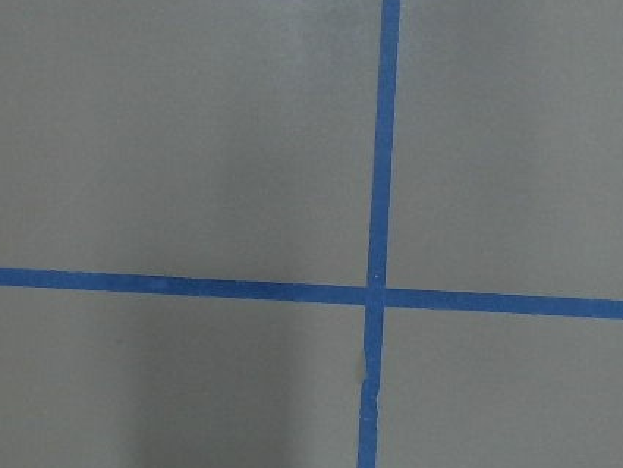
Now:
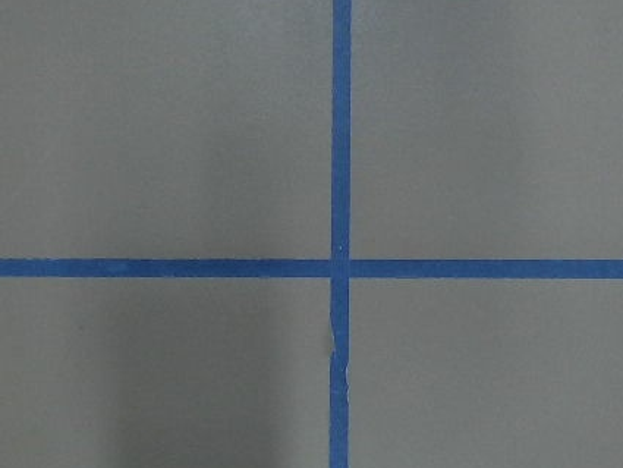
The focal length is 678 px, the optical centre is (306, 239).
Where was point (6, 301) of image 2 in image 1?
[46, 312]
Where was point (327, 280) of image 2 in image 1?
[362, 308]
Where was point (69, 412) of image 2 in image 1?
[102, 424]
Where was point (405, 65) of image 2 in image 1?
[448, 100]
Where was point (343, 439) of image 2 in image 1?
[370, 465]
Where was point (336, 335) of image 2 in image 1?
[368, 362]
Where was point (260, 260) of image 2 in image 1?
[296, 284]
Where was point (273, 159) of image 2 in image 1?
[314, 185]
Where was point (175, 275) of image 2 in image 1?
[212, 294]
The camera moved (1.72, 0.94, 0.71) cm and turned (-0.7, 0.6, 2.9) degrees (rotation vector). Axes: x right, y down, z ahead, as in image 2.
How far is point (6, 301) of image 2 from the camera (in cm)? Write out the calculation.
Same point in image 1: (46, 312)
Lens distortion: small
Without the rotation = (46, 312) rotated by (0.7, -0.6, -2.9) degrees = (42, 317)
Shift in x = 42 - 6 = 36 px
Pixels from centre = 42 - 306 = -264 px
Depth = (focal length * move right - pixels from centre * move ahead) / shift = (678 * 1.72 - (-264) * 0.71) / 36 = (1166.16 - (-187.44)) / 36 = 1353.6 / 36 = 37.6 cm
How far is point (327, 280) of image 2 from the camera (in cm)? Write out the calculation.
Same point in image 1: (362, 308)
Lens distortion: small
Without the rotation = (362, 308) rotated by (0.7, -0.6, -2.9) degrees = (358, 297)
Shift in x = 358 - 327 = 31 px
Pixels from centre = 358 - 306 = 52 px
Depth = (focal length * move right - pixels from centre * move ahead) / shift = (678 * 1.72 - 52 * 0.71) / 31 = (1166.16 - 36.92) / 31 = 1129.24 / 31 = 36.4 cm
